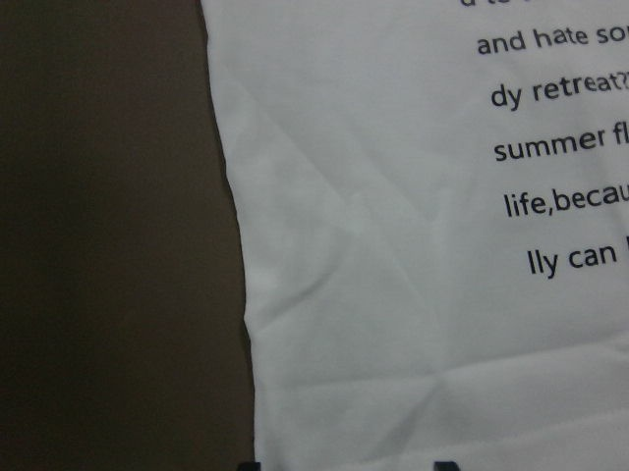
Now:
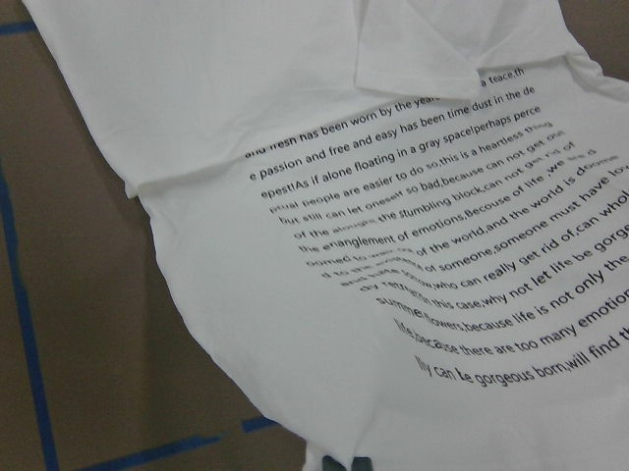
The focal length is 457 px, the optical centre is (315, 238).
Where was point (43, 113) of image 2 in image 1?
out of view
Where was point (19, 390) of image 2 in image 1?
out of view
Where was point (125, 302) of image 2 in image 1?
out of view
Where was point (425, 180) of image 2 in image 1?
out of view
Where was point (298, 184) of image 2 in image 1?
out of view
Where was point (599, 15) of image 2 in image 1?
out of view
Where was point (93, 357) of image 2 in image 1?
out of view
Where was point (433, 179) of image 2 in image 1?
out of view
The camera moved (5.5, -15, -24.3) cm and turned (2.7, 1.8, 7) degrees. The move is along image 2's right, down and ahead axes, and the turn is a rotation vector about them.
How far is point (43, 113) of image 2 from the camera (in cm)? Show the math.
Same point in image 1: out of view, so can't triangulate
Estimated depth ≈ 39.7 cm
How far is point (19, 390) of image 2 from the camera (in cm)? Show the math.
Same point in image 1: out of view, so can't triangulate
Estimated depth ≈ 37.3 cm
